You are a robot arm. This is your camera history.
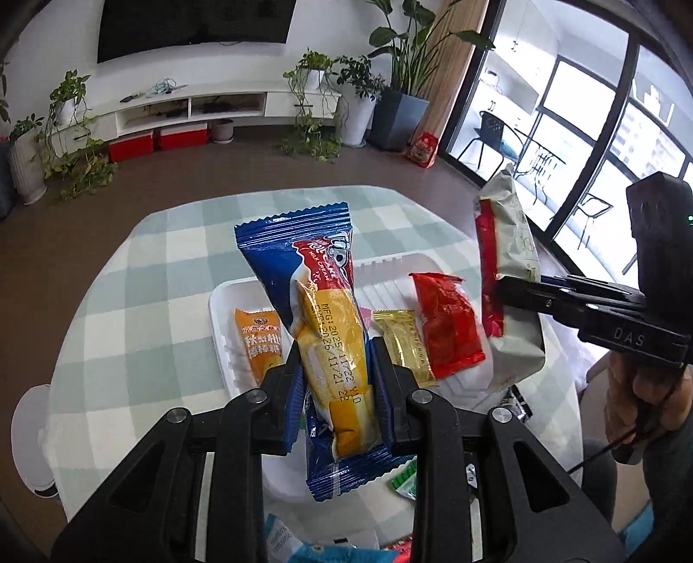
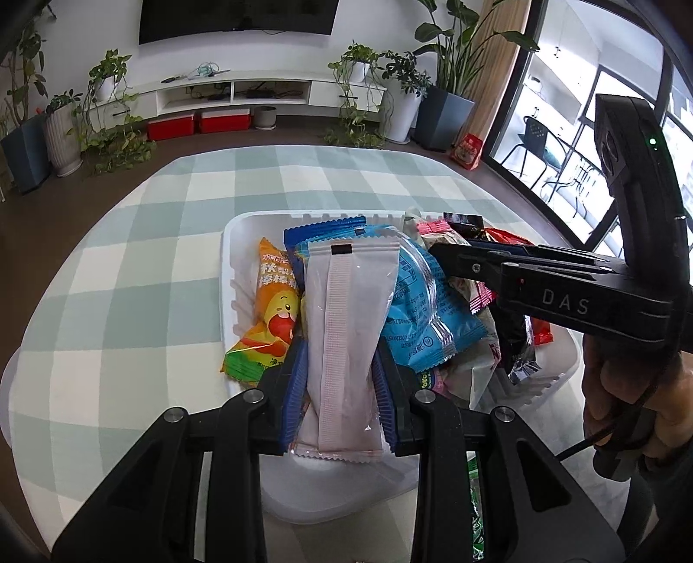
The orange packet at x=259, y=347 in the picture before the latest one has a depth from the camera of 0.22 meters.
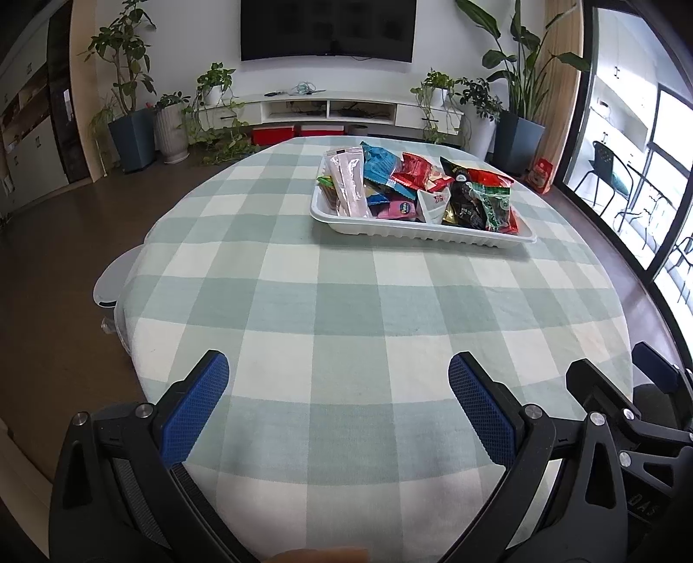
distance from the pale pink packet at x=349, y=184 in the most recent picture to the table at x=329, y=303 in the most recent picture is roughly 0.15 meters
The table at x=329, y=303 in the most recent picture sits 0.23 meters from the camera.
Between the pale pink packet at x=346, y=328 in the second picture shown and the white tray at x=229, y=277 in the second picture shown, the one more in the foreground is the pale pink packet.
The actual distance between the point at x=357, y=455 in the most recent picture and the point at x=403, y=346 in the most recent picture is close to 0.09 meters.
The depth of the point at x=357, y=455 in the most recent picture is 0.14 meters.
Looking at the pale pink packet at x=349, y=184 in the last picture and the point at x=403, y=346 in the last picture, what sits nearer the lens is the point at x=403, y=346 in the last picture.
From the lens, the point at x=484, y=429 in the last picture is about 0.07 meters away.
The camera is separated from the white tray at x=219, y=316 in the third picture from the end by 0.22 meters.
